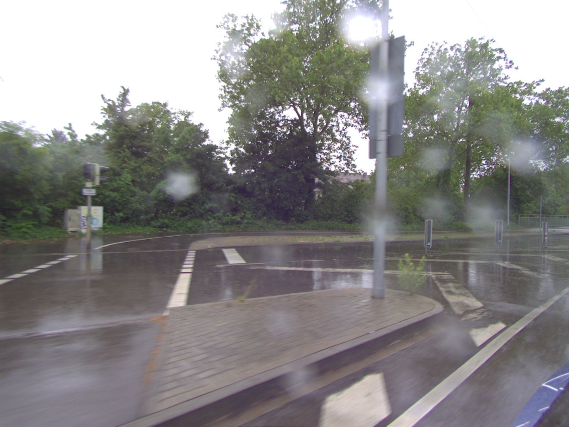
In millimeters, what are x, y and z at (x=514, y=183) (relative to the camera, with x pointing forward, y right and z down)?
(36577, 23196, -2954)

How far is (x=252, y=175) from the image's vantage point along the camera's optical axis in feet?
78.4

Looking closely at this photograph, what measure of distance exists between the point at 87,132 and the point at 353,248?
62.4 feet

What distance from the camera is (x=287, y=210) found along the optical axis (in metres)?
25.0

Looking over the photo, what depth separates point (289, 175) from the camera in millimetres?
22585

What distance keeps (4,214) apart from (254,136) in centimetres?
1353

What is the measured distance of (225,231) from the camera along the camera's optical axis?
2148 cm

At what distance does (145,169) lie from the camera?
66.3 ft

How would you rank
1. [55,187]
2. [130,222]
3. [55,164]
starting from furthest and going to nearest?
1. [130,222]
2. [55,187]
3. [55,164]

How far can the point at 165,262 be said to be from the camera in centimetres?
2086

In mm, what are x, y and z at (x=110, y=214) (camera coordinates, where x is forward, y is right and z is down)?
(18973, -9526, 71)

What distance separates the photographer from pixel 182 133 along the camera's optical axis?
2070 cm

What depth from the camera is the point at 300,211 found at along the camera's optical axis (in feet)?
80.6

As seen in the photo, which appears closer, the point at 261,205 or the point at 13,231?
the point at 13,231

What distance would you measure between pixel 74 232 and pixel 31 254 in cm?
212

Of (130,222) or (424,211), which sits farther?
(424,211)

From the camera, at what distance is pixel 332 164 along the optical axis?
2478cm

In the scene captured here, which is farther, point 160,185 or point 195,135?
point 195,135

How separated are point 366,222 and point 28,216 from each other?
2046 centimetres

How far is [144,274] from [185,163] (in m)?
6.59

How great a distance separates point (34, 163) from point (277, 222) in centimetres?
1340

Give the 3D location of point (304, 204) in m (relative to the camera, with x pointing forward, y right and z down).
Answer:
(24.69, 1.39, -0.62)

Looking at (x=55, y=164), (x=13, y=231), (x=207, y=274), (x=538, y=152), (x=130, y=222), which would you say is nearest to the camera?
(x=13, y=231)
